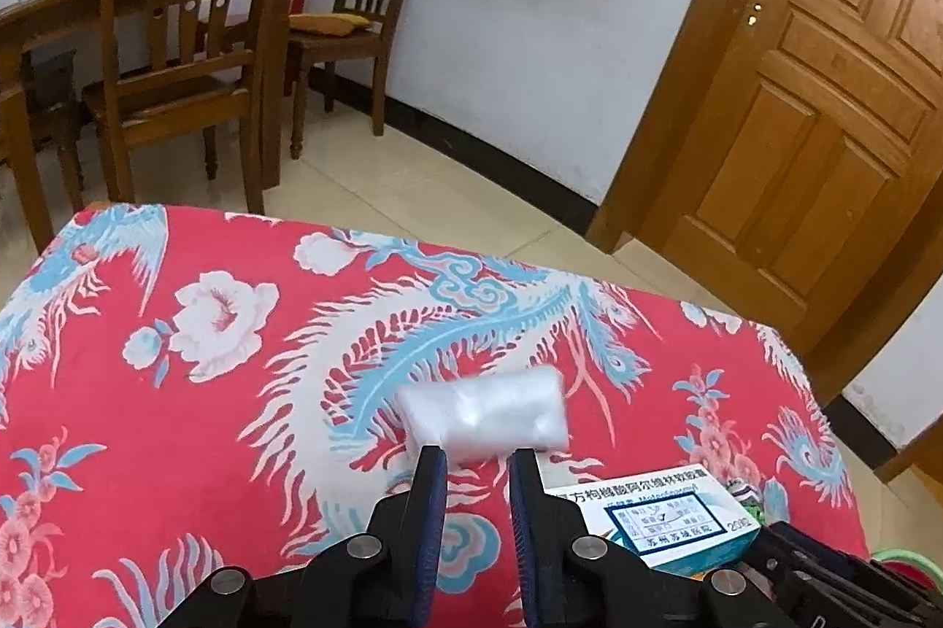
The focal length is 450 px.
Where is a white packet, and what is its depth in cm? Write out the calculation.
Pixel: (477, 419)
Opposite edges: (404, 426), (564, 406)
Size in pixels = √((564 − 404)² + (426 − 406)²) = 161 px
True size ≈ 7.0 cm
Depth = focal length × true size / size in pixels = 450 × 7.0 / 161 = 19.6 cm
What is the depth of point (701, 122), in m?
1.202
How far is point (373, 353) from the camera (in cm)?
21.7
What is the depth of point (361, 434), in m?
0.186
